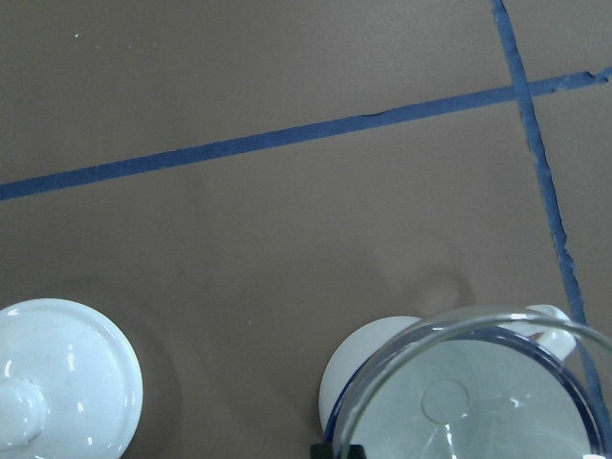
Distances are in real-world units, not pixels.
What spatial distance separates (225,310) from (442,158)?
0.164 metres

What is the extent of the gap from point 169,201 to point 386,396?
0.168 m

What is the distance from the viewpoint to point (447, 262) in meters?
0.275

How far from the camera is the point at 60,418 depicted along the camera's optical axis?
0.783 feet

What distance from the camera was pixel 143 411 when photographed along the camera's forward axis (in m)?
0.262

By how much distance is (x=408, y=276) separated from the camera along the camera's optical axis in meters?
0.273

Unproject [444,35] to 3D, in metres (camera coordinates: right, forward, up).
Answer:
(0.089, 0.286, 0.126)

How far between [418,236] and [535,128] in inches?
4.10

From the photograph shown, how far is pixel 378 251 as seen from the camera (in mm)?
274

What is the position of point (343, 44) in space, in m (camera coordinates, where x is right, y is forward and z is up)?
(0.024, 0.283, 0.119)

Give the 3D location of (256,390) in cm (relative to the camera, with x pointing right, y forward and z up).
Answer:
(-2.9, 26.5, -9.5)

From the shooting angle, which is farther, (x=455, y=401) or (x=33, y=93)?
(x=33, y=93)

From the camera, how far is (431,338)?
0.186m

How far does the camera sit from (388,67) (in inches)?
11.13

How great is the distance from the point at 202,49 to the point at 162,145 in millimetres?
67

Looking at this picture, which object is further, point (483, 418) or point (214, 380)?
point (214, 380)

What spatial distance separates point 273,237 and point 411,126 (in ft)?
0.367

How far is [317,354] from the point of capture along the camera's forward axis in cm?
26.7

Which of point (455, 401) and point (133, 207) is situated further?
point (133, 207)

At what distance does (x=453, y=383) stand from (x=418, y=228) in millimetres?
107

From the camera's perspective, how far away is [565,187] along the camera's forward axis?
28.1cm
